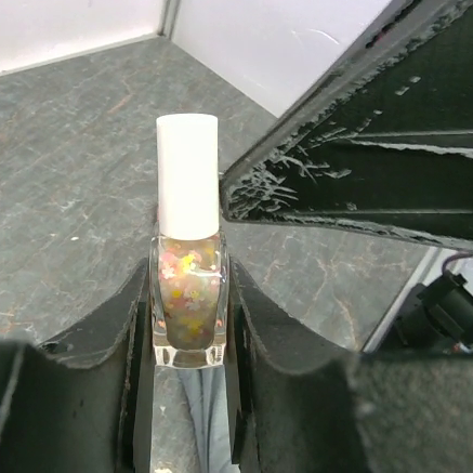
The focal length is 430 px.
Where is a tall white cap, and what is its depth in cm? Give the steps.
Position in the image: (187, 176)
Opposite edges: (187, 113), (188, 239)
Size in pixels = sqrt((188 - 187)^2 + (239 - 113)^2) = 126 px
Physical size ≈ 3.1 cm
Depth = focal length * physical size / size in pixels = 430 * 3.1 / 126 = 10.6 cm
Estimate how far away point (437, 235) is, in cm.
10.5
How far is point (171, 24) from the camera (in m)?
0.973
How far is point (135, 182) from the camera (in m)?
0.635
